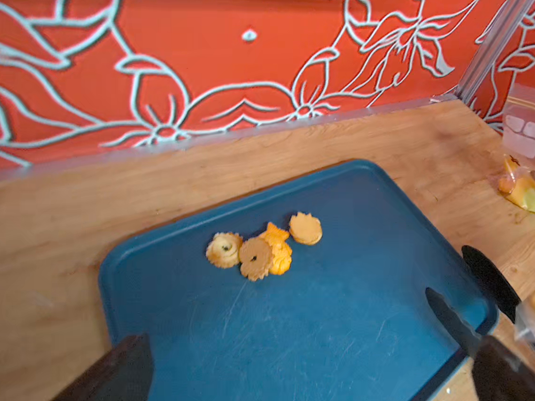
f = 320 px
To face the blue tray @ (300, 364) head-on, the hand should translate 1.2 cm left and 19.5 cm down.
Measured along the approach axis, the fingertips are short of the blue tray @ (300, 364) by 12.5 cm.
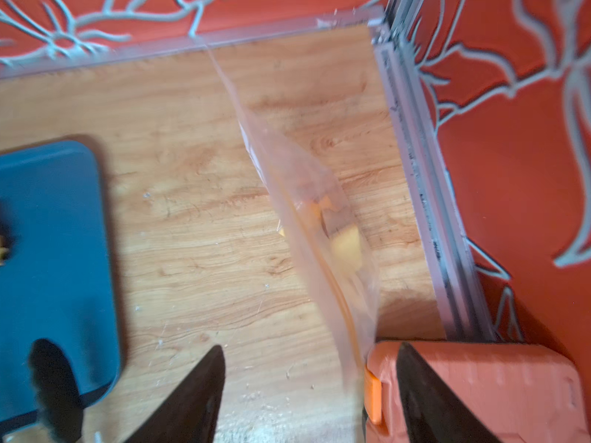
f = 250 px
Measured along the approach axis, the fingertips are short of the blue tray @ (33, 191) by 20.6 cm.
